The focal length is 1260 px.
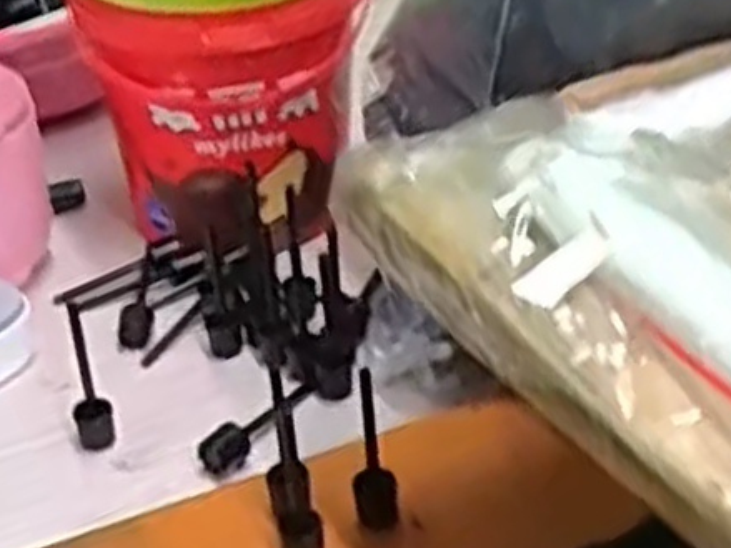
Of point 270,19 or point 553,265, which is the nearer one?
point 553,265

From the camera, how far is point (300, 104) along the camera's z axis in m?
0.55

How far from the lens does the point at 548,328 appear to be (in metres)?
0.30

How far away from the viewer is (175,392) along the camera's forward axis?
51.2 centimetres

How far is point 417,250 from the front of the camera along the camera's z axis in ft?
1.14

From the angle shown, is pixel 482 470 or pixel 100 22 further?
pixel 100 22

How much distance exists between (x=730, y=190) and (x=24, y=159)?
33.2 cm

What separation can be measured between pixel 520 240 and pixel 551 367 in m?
0.04

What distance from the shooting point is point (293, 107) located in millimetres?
549

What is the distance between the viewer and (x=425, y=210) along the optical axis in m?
0.35

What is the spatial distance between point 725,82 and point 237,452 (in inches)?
8.52

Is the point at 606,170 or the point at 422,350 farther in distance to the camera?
the point at 422,350

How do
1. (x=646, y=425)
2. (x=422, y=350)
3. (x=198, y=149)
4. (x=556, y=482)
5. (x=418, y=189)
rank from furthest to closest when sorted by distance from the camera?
(x=198, y=149)
(x=422, y=350)
(x=556, y=482)
(x=418, y=189)
(x=646, y=425)

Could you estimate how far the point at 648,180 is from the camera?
0.33 meters

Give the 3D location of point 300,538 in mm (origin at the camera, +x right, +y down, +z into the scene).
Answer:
(-21, 86, 414)

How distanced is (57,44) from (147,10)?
6.44 inches

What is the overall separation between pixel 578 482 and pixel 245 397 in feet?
0.46

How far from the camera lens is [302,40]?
0.54m

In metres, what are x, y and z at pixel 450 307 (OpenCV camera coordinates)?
(0.022, 0.009, 0.333)

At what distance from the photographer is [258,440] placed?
47.8 cm

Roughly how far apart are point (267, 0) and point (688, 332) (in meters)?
0.28

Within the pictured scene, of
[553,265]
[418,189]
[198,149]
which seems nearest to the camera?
[553,265]

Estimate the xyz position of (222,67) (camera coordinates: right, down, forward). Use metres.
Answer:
(-0.061, -0.088, 0.533)
